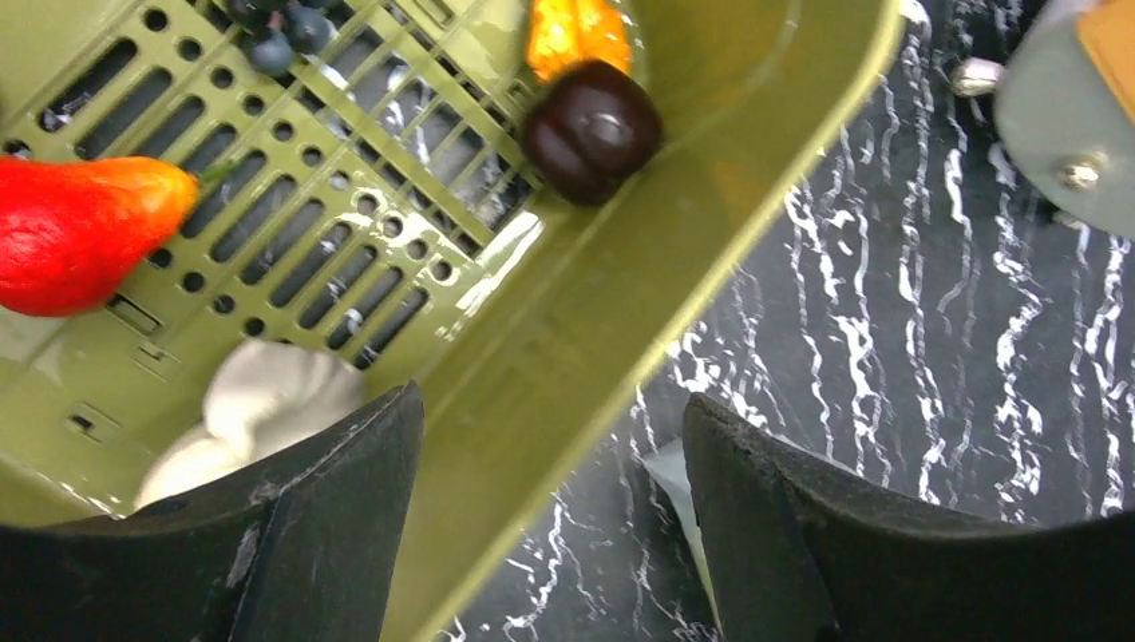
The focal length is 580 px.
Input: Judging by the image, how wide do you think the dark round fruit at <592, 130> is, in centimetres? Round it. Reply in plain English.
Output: Something like 6 cm.
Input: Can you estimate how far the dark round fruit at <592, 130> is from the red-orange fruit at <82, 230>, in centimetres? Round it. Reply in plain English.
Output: 19 cm or so.
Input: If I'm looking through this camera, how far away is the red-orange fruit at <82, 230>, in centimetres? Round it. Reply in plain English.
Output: Approximately 20 cm.
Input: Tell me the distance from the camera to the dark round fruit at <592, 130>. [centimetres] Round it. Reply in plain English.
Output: Maybe 25 cm.
